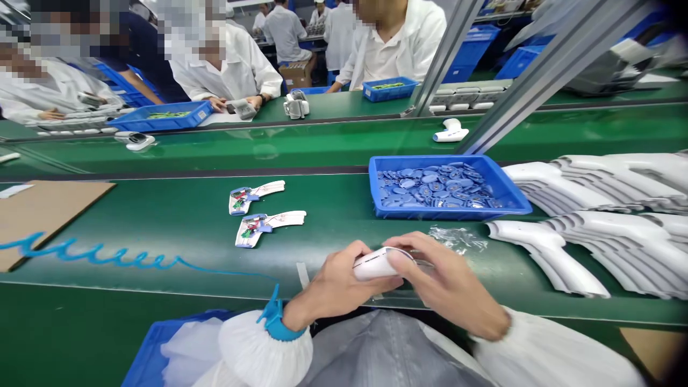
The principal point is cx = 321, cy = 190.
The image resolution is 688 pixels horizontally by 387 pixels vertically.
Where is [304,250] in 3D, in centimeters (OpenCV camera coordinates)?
(-3.3, 15.4, 32.6)

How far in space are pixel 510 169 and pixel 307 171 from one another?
449 mm

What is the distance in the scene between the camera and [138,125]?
70.8 centimetres

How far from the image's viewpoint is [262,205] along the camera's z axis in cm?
41.3

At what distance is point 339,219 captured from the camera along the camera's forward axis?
1.209 ft

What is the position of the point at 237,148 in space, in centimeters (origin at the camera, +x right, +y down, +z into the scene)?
(-53.6, -36.2, 107.9)

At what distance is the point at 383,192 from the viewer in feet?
1.268

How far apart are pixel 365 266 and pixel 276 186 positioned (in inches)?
12.39

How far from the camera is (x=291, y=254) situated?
1.062 feet

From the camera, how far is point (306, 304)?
19.8 cm

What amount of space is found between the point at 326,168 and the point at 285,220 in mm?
238

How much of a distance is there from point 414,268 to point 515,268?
0.259m

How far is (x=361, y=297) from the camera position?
0.203 m

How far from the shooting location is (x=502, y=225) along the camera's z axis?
296 mm

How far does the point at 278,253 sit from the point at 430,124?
0.734 metres

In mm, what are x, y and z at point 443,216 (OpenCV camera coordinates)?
(240, 65, 328)

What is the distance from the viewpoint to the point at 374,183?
341mm
